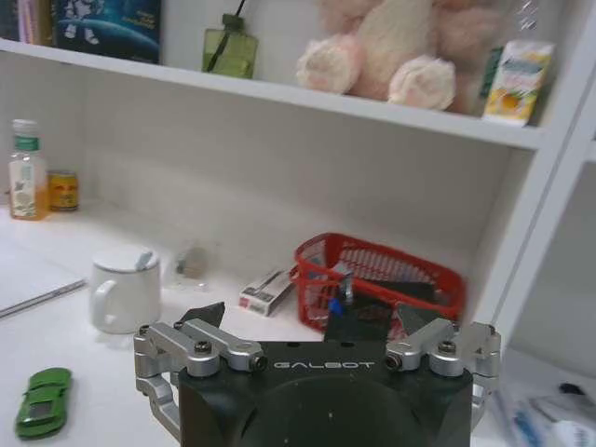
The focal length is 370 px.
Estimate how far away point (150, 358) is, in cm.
15.8
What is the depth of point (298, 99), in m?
0.43
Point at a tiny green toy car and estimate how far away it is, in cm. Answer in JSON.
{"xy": [42, 413], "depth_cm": 33.2}
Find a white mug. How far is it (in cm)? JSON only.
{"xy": [125, 278], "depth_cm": 46.2}
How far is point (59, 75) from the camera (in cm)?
85.0
